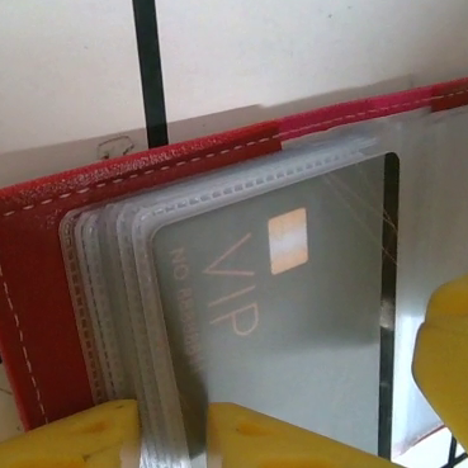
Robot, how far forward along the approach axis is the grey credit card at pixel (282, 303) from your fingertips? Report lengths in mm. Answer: Roughly 13 mm.
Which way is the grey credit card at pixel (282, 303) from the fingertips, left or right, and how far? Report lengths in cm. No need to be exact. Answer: Right: 2 cm.
